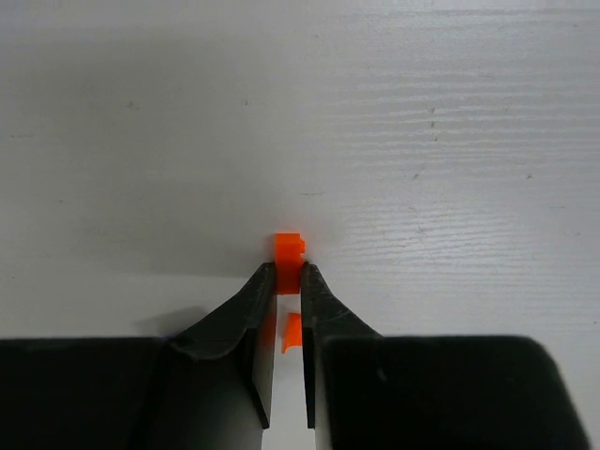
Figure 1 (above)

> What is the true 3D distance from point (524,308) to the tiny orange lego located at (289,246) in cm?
Approximately 11.2 centimeters.
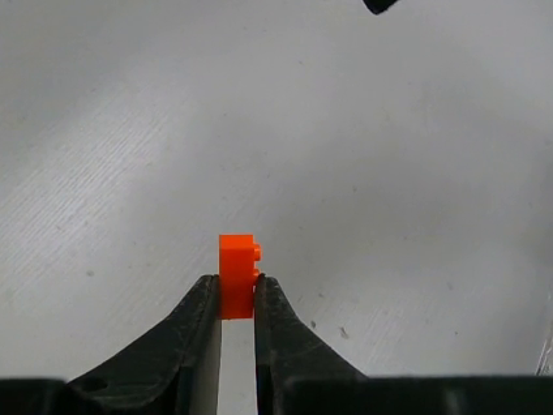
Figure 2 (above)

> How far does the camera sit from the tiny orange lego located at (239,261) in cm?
Approximately 14.3 centimeters.
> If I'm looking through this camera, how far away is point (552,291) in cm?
Approximately 51.5 centimeters.
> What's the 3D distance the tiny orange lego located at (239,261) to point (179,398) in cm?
Approximately 7.0 centimeters.
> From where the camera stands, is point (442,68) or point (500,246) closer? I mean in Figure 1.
Point (442,68).
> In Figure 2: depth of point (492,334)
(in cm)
Approximately 46.9 centimeters.
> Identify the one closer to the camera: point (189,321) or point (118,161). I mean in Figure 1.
Point (118,161).
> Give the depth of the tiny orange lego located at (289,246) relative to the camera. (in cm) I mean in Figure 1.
Approximately 14.3 centimeters.
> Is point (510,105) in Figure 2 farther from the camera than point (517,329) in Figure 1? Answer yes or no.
Yes.
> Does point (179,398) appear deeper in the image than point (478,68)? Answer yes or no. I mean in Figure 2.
No.
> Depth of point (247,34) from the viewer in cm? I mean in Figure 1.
Approximately 11.2 centimeters.
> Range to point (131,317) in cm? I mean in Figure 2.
Approximately 35.4 centimeters.
